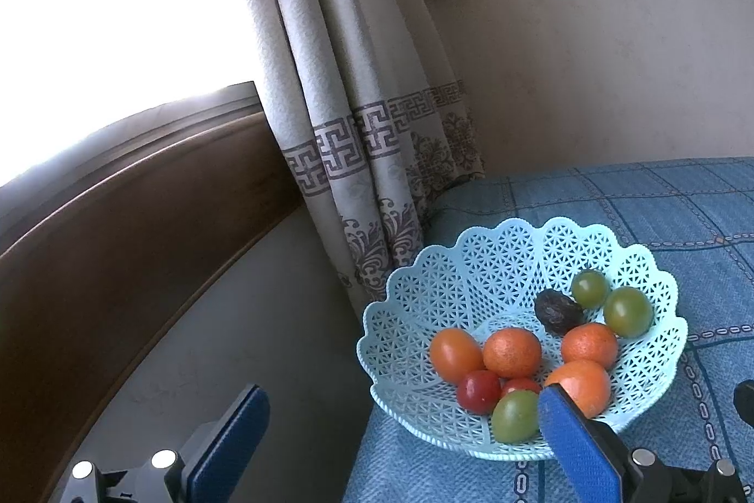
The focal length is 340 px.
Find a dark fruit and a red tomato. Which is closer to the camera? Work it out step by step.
Dark fruit: pixel (560, 314), depth ~ 21.7 cm
Red tomato: pixel (478, 393), depth ~ 19.3 cm
Compare the depths: 19.3 < 21.7
Answer: red tomato
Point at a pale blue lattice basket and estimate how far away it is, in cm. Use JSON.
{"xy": [481, 287], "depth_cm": 28.7}
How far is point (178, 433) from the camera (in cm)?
18.5
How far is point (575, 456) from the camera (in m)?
0.080
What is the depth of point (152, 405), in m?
0.171
